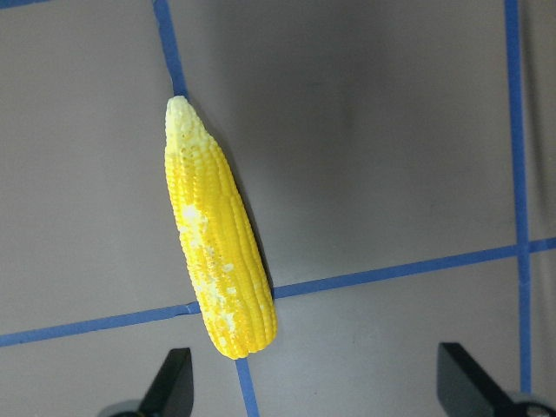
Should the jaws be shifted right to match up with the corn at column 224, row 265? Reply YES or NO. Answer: NO
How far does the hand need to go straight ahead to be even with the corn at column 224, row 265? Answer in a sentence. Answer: Along the tool axis, the corn at column 224, row 265 sits beyond the tool tip by 4.3 inches.
